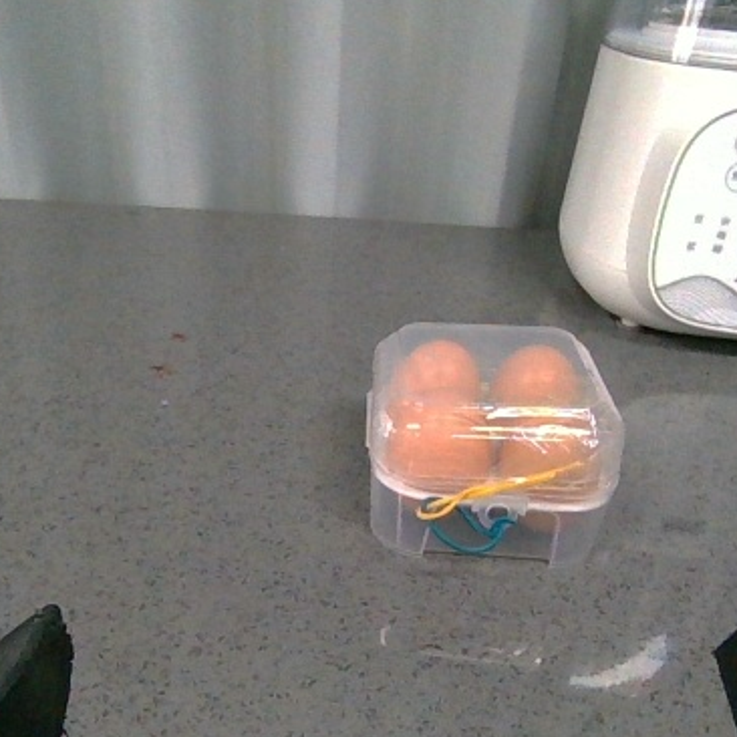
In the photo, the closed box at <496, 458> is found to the right of the gripper.
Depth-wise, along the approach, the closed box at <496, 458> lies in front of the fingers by 19.1 cm.
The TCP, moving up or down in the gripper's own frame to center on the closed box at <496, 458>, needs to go 8.2 cm down.
